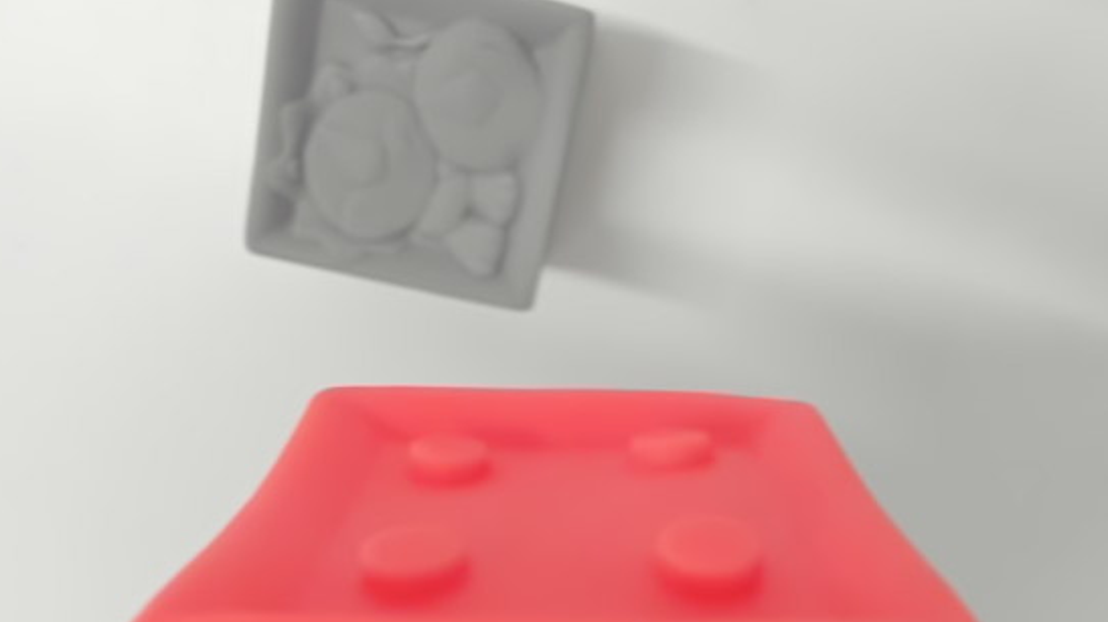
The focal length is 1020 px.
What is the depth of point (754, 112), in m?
0.227
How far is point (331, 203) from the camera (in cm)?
18.4
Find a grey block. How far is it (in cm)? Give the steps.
Position in the image: (422, 86)
Endpoints: (263, 93), (564, 156)
Size in pixels = √((564 - 263)² + (156 - 93)²) = 308 px
True size ≈ 5.3 cm
Depth = focal length × true size / size in pixels = 1020 × 5.3 / 308 = 17.6 cm
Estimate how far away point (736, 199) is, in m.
0.232
